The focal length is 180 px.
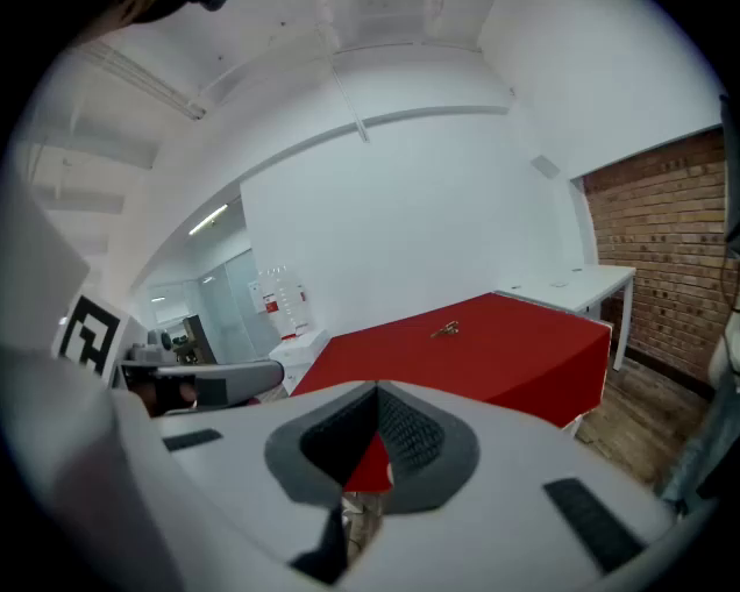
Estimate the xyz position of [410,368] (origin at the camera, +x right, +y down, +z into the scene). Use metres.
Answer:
(0.150, 0.272, 0.625)

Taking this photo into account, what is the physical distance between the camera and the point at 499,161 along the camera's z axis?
0.941 m

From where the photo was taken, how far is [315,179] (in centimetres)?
106.1

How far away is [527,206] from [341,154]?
1.436 meters

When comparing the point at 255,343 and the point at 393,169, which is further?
the point at 255,343

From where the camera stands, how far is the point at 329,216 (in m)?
1.097

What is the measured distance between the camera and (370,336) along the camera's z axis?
1036mm

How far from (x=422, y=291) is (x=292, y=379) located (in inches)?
40.61

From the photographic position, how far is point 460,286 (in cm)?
111.6

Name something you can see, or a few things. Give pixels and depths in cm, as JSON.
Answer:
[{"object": "clip", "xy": [446, 329], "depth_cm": 76.6}]

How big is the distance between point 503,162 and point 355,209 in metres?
1.200

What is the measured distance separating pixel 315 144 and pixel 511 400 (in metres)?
1.721

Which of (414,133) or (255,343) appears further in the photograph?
(255,343)

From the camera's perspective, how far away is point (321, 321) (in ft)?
3.983

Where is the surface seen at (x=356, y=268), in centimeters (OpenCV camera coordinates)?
(-8.8, -18.3, 114.0)

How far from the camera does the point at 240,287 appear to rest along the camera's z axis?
8.884ft

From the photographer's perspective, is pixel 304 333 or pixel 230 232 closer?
pixel 304 333

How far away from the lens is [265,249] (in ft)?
3.814
